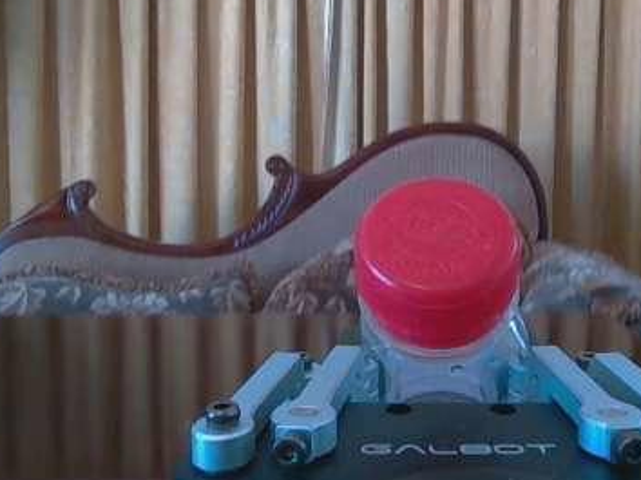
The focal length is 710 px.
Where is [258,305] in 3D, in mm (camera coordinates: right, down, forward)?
(-161, 171, 1944)

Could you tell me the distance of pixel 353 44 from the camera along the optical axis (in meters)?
2.564

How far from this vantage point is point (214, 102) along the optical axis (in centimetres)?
260.2

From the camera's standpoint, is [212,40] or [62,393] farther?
[212,40]

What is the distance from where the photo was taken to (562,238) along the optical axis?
2.670m

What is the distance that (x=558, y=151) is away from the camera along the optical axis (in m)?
2.639

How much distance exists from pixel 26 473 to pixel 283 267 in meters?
1.508

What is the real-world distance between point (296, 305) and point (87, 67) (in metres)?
1.331

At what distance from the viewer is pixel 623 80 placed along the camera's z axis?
259.7 cm

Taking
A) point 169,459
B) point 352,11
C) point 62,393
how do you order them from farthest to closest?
point 352,11 > point 62,393 > point 169,459

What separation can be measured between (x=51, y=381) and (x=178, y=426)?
0.180 m

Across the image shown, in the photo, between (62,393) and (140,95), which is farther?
(140,95)

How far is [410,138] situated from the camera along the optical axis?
208.1 cm

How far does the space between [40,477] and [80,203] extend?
1695 mm

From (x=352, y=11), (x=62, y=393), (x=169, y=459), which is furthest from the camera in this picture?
(x=352, y=11)

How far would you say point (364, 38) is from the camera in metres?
2.575

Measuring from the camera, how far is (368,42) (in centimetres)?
257.8

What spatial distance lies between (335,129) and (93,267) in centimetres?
100.8

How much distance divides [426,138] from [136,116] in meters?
1.116

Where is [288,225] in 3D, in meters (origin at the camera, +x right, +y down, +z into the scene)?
(-0.088, -0.046, 2.115)

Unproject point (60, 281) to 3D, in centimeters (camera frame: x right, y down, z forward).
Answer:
(-65.4, 10.1, 189.6)

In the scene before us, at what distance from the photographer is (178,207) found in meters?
2.641

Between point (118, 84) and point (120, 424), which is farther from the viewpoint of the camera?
point (118, 84)
